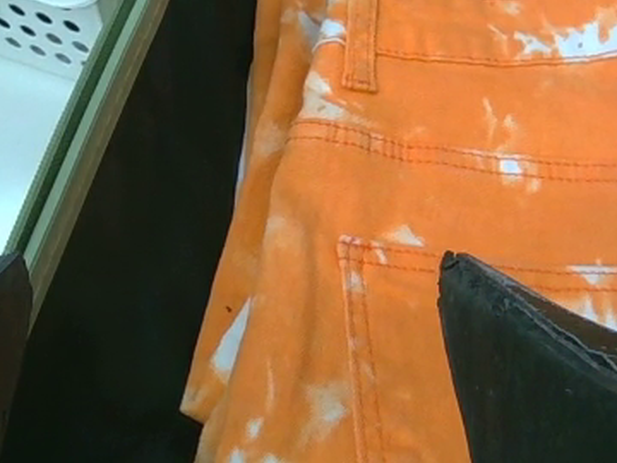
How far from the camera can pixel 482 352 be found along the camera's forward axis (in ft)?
0.416

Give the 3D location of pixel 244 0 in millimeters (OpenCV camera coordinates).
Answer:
(-30, -108, 339)

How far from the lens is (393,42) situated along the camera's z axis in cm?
31.4

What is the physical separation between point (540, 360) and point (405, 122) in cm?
21.0

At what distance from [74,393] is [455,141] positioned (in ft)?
0.568

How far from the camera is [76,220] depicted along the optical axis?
22.4 cm

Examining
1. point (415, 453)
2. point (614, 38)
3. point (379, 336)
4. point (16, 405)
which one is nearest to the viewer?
point (16, 405)

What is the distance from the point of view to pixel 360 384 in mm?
251

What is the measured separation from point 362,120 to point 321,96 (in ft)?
0.064

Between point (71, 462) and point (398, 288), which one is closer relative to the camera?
point (71, 462)

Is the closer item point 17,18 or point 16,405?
point 16,405

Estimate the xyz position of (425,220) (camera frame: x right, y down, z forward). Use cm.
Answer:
(4.3, -0.5, 28.6)

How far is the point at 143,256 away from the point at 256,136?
0.078 metres

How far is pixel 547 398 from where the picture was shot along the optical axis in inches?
4.00

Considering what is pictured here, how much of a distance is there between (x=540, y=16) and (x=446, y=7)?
40mm

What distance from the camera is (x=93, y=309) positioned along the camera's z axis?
23.7 centimetres

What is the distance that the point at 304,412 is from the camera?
0.244 meters

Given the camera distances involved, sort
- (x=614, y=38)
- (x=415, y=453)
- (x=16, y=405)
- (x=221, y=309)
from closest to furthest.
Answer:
(x=16, y=405)
(x=415, y=453)
(x=221, y=309)
(x=614, y=38)

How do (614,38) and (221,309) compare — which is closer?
(221,309)

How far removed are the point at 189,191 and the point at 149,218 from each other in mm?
30

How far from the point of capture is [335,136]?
11.58 inches

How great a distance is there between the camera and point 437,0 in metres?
0.326

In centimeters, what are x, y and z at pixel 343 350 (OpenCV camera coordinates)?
(1.1, 4.0, 25.7)
